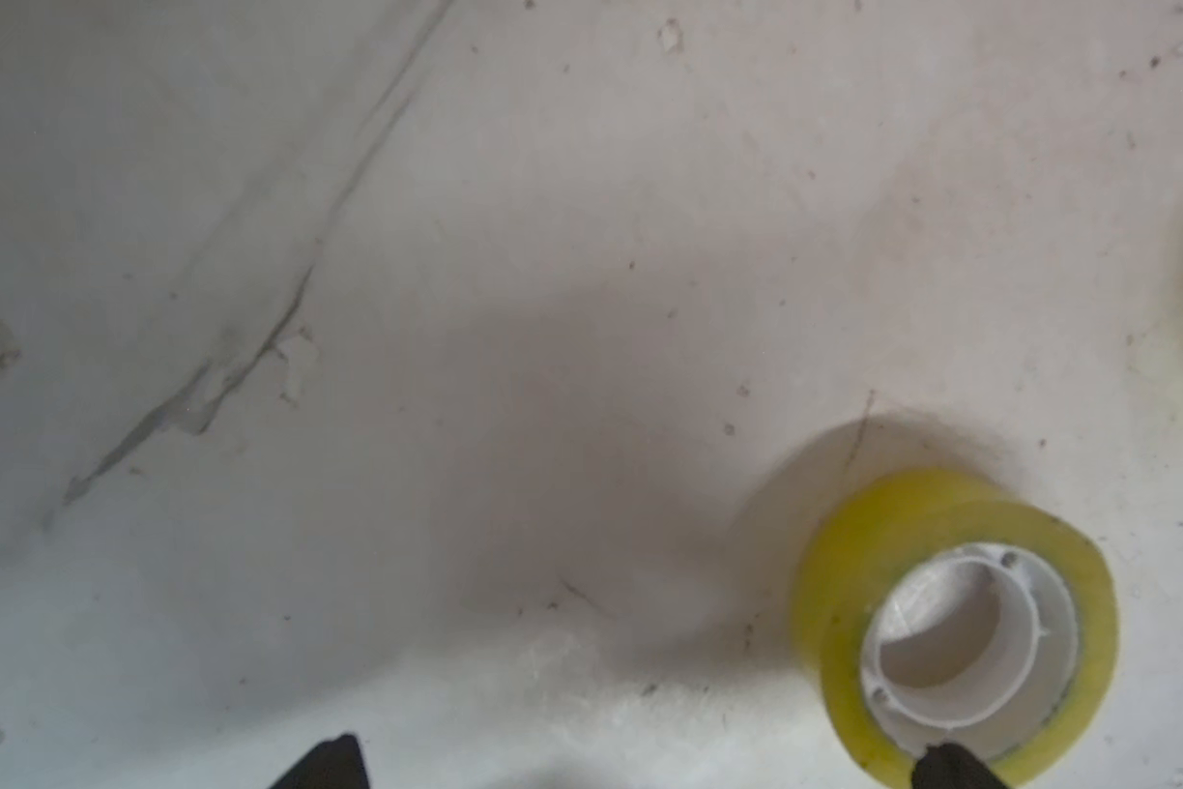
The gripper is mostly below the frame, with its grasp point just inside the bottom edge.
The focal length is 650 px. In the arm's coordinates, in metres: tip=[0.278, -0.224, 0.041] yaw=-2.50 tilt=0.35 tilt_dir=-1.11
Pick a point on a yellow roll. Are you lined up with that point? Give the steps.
Yellow roll: pixel (953, 628)
Where the gripper would land: (640, 687)
Offset right in the picture ≈ 0.057 m
Offset up in the picture ≈ 0.010 m
Picture right, in the arm's axes = (cos(yaw), sin(yaw)) = (cos(-2.50), sin(-2.50)) = (-0.801, -0.598)
Picture up, in the arm's axes = (-sin(yaw), cos(yaw)) = (0.598, -0.801)
Move = offset right * picture right + offset up * picture up = 0.057 * (-0.801, -0.598) + 0.010 * (0.598, -0.801) = (-0.040, -0.042) m
Target = tip + move = (0.278, -0.224) + (-0.040, -0.042) = (0.238, -0.266) m
Length of the move = sqrt((-0.040)^2 + (-0.042)^2) = 0.058 m
Lined up (within 0.02 m)? 0.058 >= 0.02, so no
